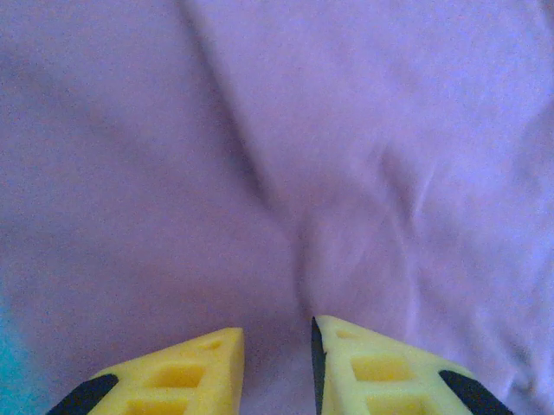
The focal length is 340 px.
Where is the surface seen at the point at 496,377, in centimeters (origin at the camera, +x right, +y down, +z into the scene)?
(8.3, 6.3, 12.5)

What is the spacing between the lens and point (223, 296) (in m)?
0.09

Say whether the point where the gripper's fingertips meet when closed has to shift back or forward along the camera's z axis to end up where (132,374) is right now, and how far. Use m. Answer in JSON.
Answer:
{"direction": "back", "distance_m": 0.028}

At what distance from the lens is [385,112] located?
10.4 cm

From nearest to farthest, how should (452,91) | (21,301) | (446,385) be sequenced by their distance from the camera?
(446,385) < (21,301) < (452,91)

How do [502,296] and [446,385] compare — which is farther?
[502,296]

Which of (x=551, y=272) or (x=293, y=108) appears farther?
(x=551, y=272)

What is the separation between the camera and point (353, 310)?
0.345 ft

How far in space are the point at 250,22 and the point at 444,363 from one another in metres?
0.09

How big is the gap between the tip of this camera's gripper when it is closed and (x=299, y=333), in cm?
1.0

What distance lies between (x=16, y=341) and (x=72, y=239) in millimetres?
26

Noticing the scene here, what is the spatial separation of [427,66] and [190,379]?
0.367 feet

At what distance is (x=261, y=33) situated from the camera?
92 mm

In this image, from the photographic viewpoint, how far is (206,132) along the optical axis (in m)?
0.09

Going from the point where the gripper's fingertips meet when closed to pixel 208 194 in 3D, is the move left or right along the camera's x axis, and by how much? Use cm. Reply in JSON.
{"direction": "left", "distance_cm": 1.8}

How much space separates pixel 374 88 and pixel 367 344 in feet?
0.24

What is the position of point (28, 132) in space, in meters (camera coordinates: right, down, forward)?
(-0.056, -0.017, 0.077)

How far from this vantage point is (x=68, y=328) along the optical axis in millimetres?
82

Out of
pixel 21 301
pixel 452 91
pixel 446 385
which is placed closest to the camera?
pixel 446 385

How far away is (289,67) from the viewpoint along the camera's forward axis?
0.10 m

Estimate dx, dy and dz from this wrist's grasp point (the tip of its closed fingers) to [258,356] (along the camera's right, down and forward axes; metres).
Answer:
(-0.005, 0.008, 0.003)

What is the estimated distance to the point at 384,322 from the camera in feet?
0.36

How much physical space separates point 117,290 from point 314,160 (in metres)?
0.06

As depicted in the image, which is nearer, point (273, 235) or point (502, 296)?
point (273, 235)

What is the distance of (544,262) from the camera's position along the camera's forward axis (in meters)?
0.13

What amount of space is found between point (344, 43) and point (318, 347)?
0.08 m

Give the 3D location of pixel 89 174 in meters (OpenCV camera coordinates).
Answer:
(-0.044, -0.008, 0.081)
